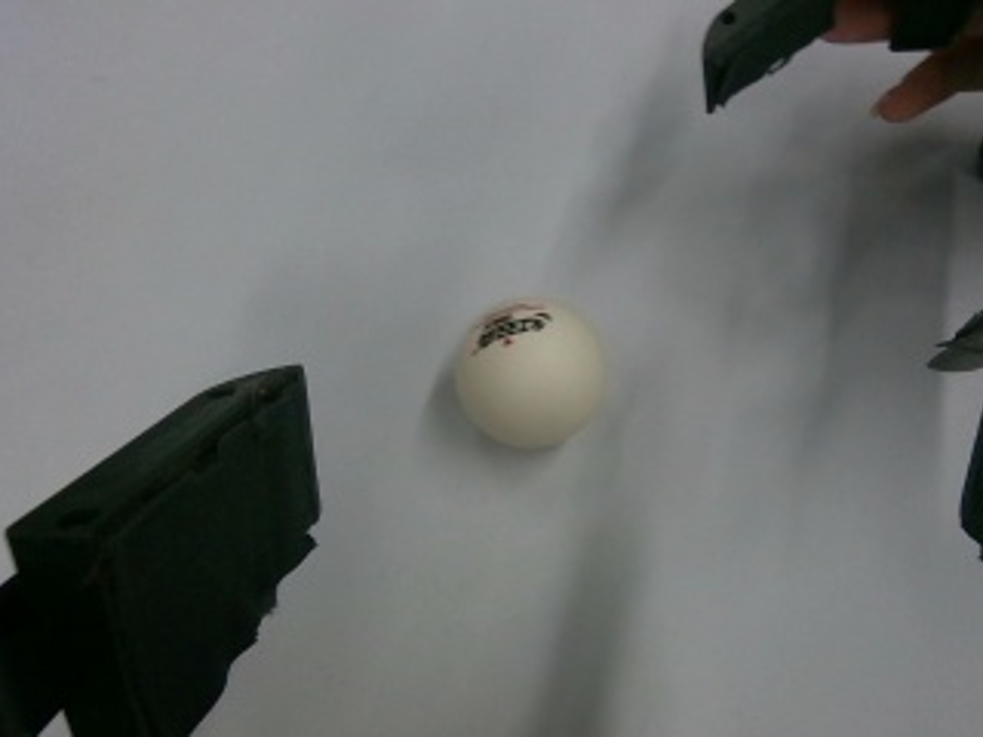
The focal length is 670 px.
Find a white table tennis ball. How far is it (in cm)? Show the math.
Location: (529, 363)
Edge pixels: (456, 373), (603, 373)
Span in the image = 603 - 456 = 147 px
True span ≈ 3.7 cm
Depth = focal length × true span / span in the image = 670 × 3.7 / 147 = 16.9 cm
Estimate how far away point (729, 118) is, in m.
0.248
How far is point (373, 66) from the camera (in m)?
0.245
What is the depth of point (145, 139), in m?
0.224
